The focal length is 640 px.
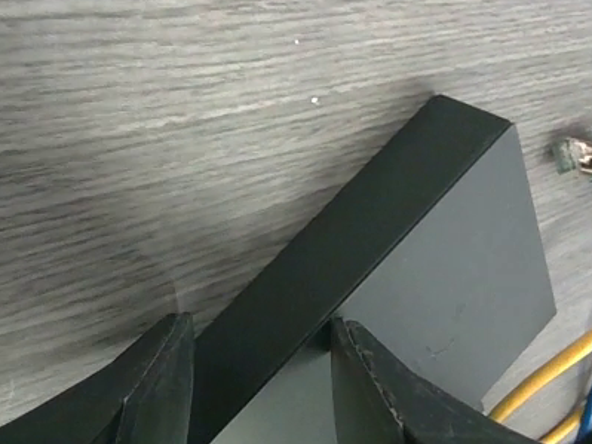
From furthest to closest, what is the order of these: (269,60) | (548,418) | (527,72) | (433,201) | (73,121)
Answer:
(548,418) → (527,72) → (433,201) → (269,60) → (73,121)

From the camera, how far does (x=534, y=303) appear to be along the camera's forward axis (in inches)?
8.47

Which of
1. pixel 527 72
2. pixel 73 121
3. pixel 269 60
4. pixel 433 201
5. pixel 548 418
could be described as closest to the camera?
pixel 73 121

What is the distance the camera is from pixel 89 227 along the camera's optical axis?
128mm

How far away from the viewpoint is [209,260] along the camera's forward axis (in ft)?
0.497

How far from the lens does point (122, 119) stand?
12.2cm

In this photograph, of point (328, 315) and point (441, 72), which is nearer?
point (328, 315)

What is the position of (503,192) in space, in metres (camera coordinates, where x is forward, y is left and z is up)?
(0.174, -0.055, 0.008)

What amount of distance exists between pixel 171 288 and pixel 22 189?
0.145 feet

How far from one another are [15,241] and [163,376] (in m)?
0.041

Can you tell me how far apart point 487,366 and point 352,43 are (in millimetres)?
120

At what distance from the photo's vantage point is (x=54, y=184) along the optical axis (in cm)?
11.9

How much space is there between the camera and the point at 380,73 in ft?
0.522

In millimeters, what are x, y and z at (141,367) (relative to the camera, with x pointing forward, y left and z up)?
(102, 25, -24)

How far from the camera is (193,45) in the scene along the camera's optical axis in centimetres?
12.5

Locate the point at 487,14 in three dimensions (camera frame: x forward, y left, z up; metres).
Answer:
(0.175, -0.051, 0.055)

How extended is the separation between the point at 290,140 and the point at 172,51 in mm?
38

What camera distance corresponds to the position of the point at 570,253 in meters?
0.274

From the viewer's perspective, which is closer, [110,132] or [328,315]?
[110,132]

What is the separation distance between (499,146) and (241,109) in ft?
0.222

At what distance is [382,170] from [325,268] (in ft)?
0.101

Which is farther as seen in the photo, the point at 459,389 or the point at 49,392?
the point at 459,389

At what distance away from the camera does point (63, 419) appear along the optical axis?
80mm
